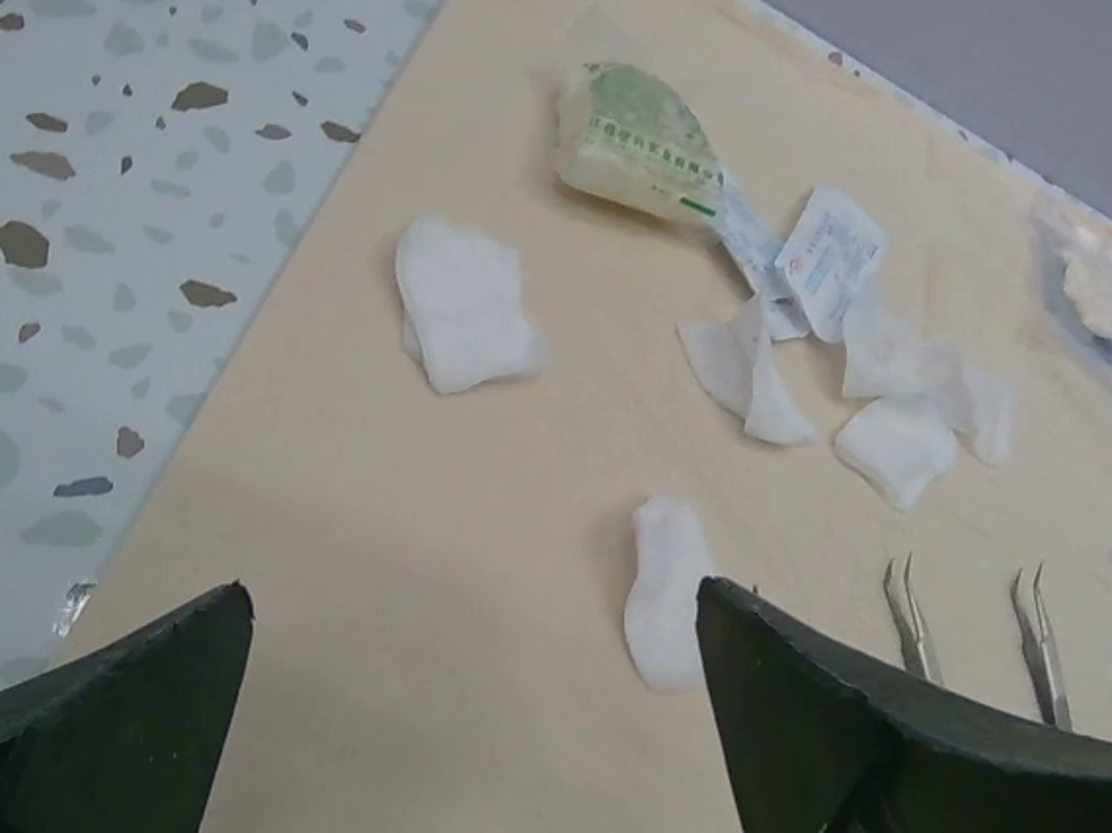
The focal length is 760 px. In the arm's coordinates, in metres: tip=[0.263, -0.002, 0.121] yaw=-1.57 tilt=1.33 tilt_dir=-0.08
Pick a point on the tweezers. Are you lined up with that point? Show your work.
Tweezers: pixel (1038, 636)
Spot straight below the gripper: (374, 693)
Error right in the image ≈ 0.304 m
Error up in the image ≈ 0.044 m
Image right, in the arm's axes = (cos(yaw), sin(yaw)) = (cos(-1.57), sin(-1.57)) = (0.001, -1.000)
Image up, in the arm's axes = (-sin(yaw), cos(yaw)) = (1.000, 0.001)
Move = error right · image right + error up · image up = 0.304 · (0.001, -1.000) + 0.044 · (1.000, 0.001) = (0.044, -0.304) m
New position = tip + move = (0.263, -0.002) + (0.044, -0.304) = (0.307, -0.306) m
Length of the move = √(0.044² + (-0.304)²) = 0.307 m
Lined up (within 0.02 m)? 0.307 ≥ 0.02, so no
